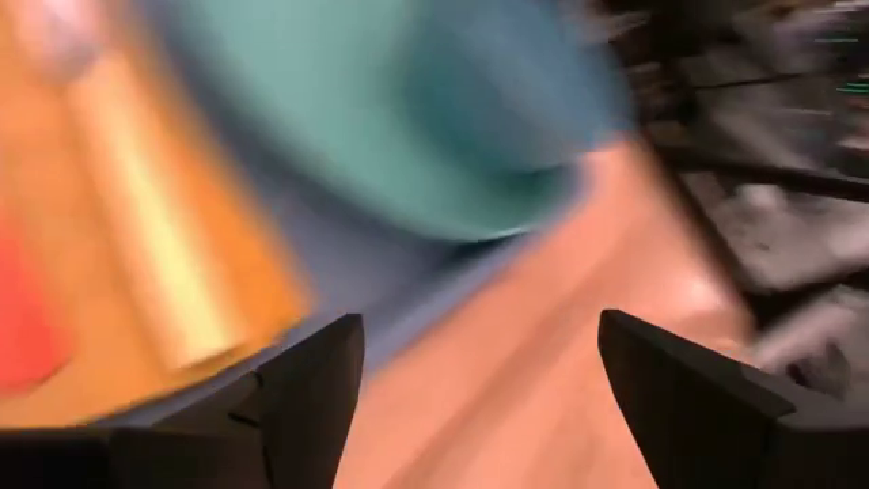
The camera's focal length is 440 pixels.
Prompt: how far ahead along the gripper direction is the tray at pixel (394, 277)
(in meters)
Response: About 0.087 m, forward only.

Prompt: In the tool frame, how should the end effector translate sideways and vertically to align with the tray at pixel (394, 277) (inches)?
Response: Move the gripper 1.2 in left and 1.0 in down.

